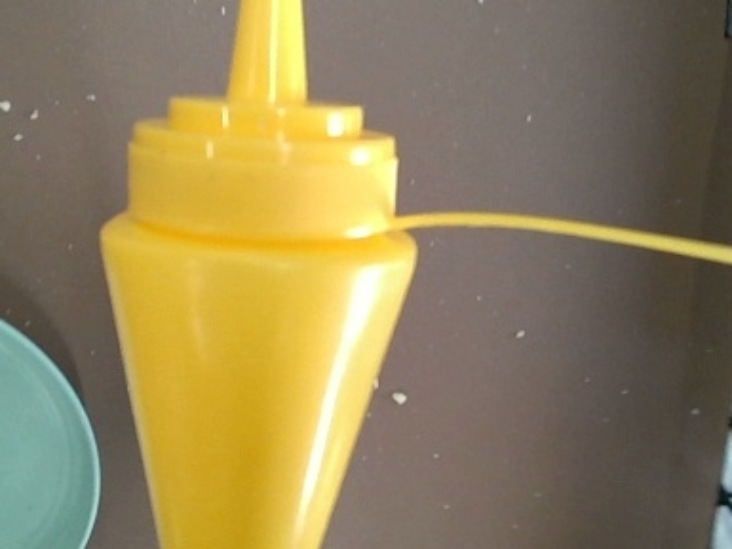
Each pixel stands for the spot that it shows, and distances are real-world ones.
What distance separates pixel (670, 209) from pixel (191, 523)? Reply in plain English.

About 0.402 meters.

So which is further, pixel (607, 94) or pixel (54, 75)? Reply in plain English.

Probably pixel (607, 94).

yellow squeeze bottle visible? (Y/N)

Y

